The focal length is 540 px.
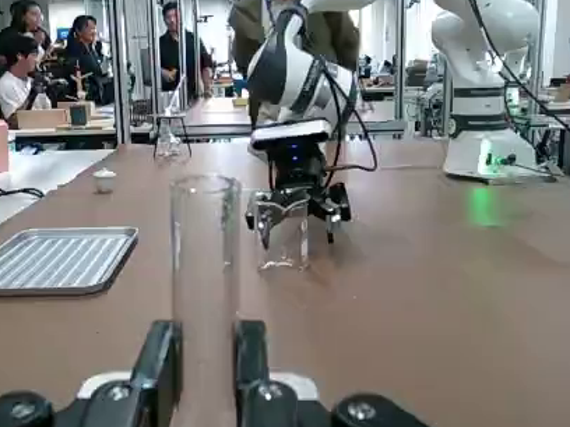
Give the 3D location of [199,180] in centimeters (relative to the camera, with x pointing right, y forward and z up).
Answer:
(-2.3, 14.2, 0.9)

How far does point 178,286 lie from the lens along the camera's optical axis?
14.3 cm

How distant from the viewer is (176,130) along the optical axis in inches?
72.68

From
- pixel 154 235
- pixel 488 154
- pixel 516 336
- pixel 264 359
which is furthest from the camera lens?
pixel 488 154

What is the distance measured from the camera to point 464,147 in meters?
1.29

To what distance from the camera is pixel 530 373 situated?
1.619 ft

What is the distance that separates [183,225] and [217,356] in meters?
0.04

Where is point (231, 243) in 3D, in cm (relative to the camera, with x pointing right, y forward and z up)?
(-1.5, 14.5, -0.8)

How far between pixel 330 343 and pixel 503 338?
0.17 m

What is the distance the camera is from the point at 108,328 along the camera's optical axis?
561 mm

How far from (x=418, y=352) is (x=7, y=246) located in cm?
60.8

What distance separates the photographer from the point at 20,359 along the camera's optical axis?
50.1cm

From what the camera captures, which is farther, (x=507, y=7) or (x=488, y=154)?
(x=488, y=154)

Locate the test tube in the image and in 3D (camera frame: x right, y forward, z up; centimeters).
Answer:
[206,257], at (-2.1, 14.1, -1.1)

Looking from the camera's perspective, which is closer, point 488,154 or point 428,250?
point 428,250

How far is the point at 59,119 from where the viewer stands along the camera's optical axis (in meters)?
2.67

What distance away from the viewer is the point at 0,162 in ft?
5.00

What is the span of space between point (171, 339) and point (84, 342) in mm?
442
